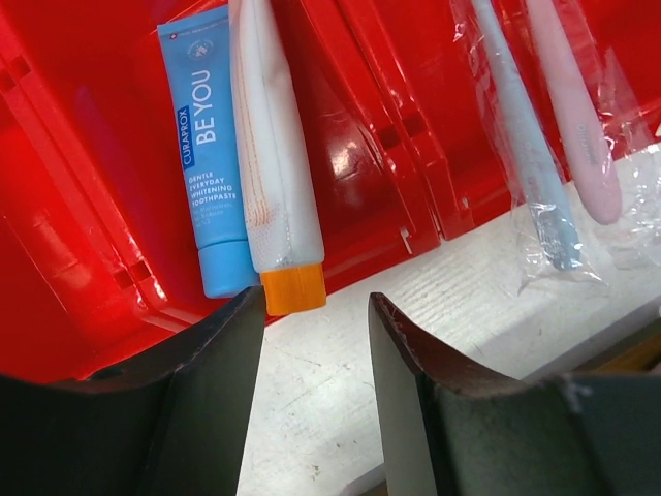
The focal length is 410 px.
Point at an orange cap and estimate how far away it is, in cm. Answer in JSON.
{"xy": [294, 289], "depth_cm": 16.6}
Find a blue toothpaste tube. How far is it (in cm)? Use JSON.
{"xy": [196, 40], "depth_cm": 19.7}
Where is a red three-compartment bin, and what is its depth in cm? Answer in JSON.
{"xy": [63, 111], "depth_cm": 15.4}
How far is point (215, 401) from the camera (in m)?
0.090
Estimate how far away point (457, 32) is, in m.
0.174
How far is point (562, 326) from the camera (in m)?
0.229
